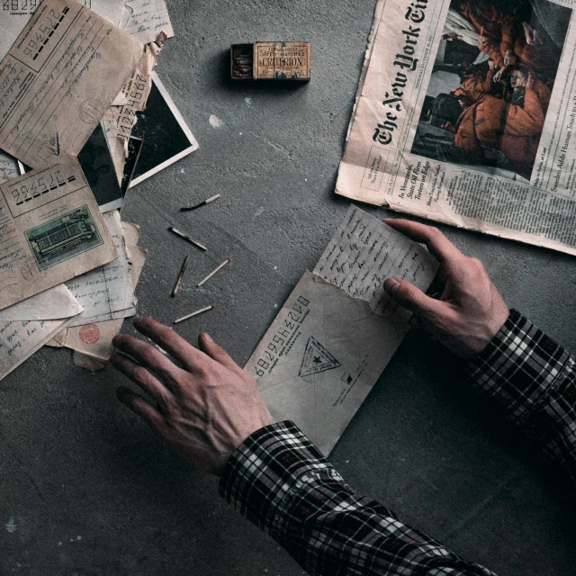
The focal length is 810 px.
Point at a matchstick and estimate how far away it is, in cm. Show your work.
Location: (194, 313)
Opposite edges: (174, 322), (215, 304)
Span in the image = sqrt((215 - 174)^2 + (322 - 304)^2) = 45 px
Actual span: about 4.3 cm
Distance from the camera = focal length * actual span / span in the image = 810 * 4.3 / 45 = 77.4 cm
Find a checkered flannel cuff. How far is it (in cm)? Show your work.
Location: (519, 367)
Opposite edges: (501, 406), (538, 328)
Span in the image = sqrt((538 - 501)^2 + (406 - 328)^2) = 86 px
Actual span: about 7.8 cm
Distance from the camera = focal length * actual span / span in the image = 810 * 7.8 / 86 = 73.5 cm
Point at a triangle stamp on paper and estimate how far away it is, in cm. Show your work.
Location: (316, 359)
Opposite edges: (304, 377), (323, 346)
Span in the image = sqrt((323 - 304)^2 + (377 - 346)^2) = 36 px
Actual span: about 3.5 cm
Distance from the camera = focal length * actual span / span in the image = 810 * 3.5 / 36 = 78.8 cm
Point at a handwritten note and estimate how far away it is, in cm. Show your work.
Location: (373, 261)
Opposite edges: (328, 246), (430, 280)
Span in the image = sqrt((430 - 328)^2 + (280 - 246)^2) = 108 px
Actual span: about 10.4 cm
Distance from the camera = focal length * actual span / span in the image = 810 * 10.4 / 108 = 78.0 cm
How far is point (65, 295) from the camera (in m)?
0.767
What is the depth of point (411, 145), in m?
0.807
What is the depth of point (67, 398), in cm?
77.3
